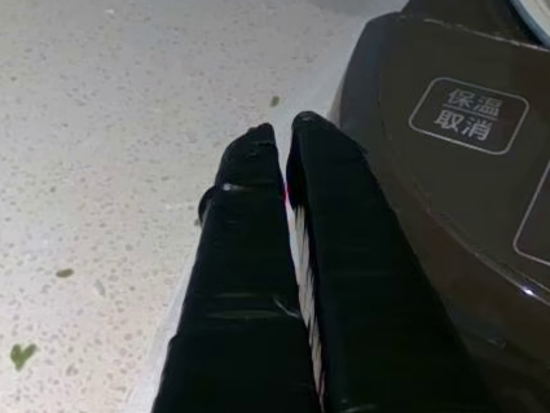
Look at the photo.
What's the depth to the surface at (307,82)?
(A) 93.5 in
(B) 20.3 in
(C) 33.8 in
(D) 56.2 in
B

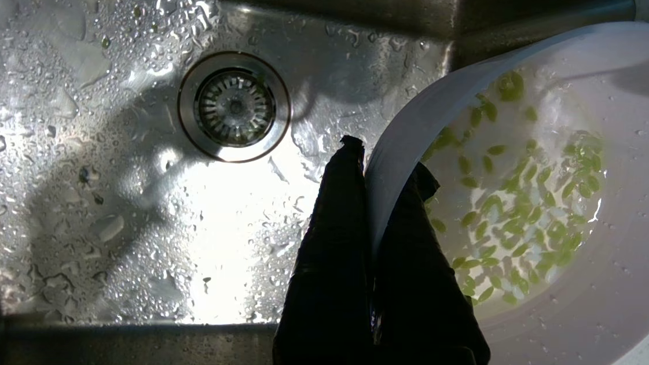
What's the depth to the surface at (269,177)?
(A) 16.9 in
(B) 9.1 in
A

